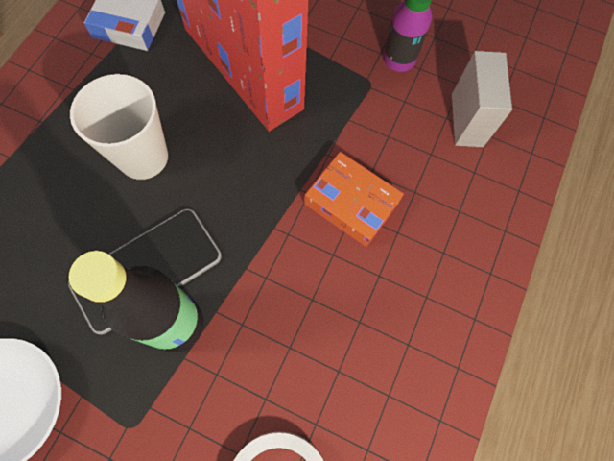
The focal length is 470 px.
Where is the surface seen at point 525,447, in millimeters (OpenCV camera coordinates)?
(487, 483, 1049)

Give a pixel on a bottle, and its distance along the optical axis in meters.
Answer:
[407,34], 0.576 meters

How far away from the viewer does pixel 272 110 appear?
1.863 feet

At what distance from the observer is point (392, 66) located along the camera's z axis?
2.087ft

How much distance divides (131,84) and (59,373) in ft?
1.046

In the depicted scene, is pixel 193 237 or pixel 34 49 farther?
pixel 34 49

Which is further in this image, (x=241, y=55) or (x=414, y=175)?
(x=414, y=175)

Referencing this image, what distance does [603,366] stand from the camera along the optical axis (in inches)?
43.78

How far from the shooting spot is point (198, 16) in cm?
56.9

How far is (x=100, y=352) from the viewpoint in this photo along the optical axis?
508 millimetres

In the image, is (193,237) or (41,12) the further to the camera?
(41,12)

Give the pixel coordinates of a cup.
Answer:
[121, 120]

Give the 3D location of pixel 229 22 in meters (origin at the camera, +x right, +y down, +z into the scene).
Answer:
(-0.080, -0.216, 0.489)

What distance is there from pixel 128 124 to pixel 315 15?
30.5 cm

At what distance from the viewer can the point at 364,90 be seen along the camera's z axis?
62.8 centimetres

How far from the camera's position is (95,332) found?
1.666ft

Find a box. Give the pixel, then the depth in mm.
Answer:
[481, 99], 528 mm

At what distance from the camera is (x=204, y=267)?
534 mm

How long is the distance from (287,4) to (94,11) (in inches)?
13.26

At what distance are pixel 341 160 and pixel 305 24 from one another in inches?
6.22
